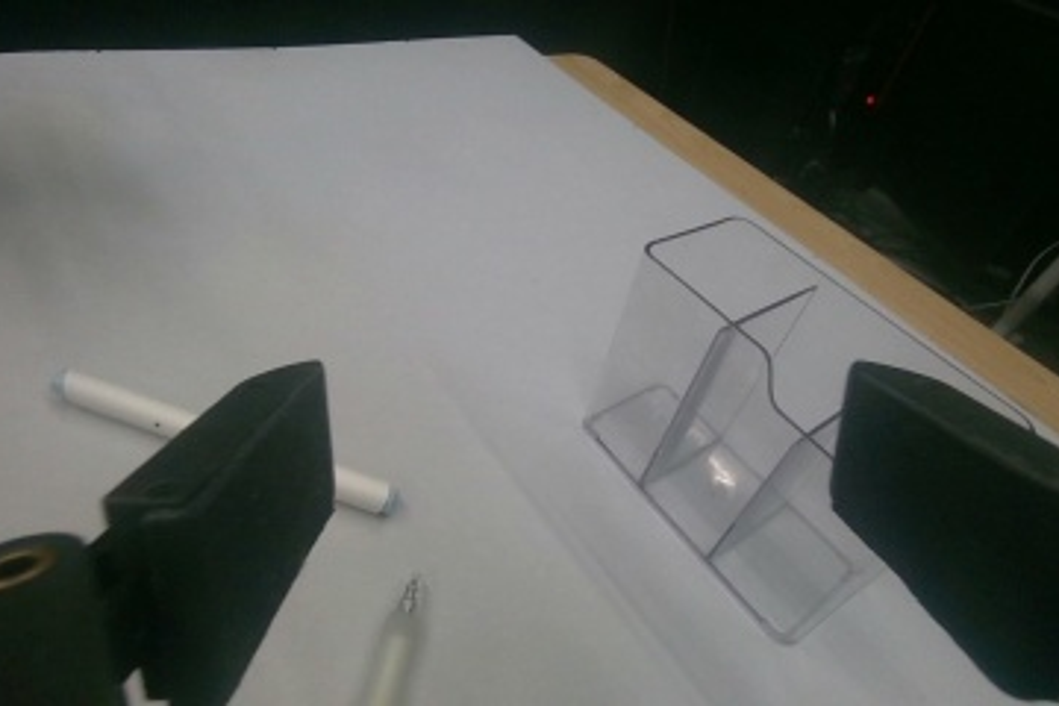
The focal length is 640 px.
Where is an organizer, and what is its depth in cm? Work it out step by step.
Position in the image: (669, 413)
Edges: (658, 510), (870, 306)
Span in the image = sqrt((870 - 658)^2 + (510 - 306)^2) = 294 px
Actual span ≈ 11.6 cm
Depth = focal length * actual span / span in the image = 640 * 11.6 / 294 = 25.3 cm
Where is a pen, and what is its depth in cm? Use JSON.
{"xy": [398, 630], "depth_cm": 22.1}
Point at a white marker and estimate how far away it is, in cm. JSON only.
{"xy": [83, 389], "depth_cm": 25.5}
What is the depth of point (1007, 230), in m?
1.660
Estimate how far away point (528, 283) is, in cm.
37.4
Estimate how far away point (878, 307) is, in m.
0.427
